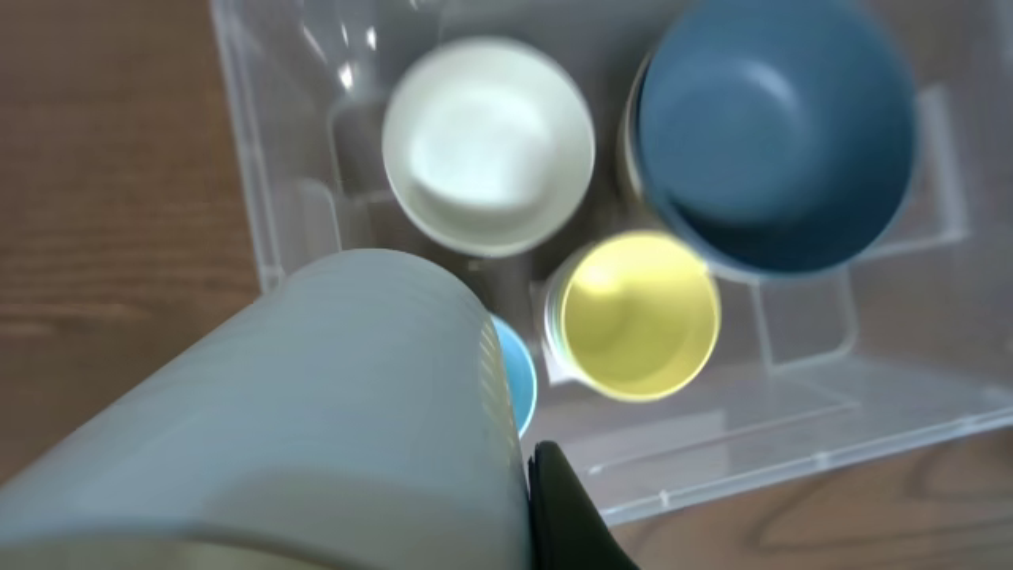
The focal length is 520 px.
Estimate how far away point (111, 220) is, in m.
0.33
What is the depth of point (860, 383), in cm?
39.0
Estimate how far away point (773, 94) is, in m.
0.34
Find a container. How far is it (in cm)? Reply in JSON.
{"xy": [857, 372], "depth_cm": 39.0}
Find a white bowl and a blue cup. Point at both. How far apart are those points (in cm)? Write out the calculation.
White bowl: pixel (486, 121), depth ≈ 31.4 cm
Blue cup: pixel (776, 121), depth ≈ 34.8 cm
Gap in the image plane ≈ 19.6 cm
Depth gap = 34.8 - 31.4 = 3.4 cm
Total distance = sqrt(gap in the image plane^2 + depth gap^2) = sqrt(19.6^2 + 3.4^2) = 19.9 cm
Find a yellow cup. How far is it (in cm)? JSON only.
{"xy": [638, 293], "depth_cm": 30.9}
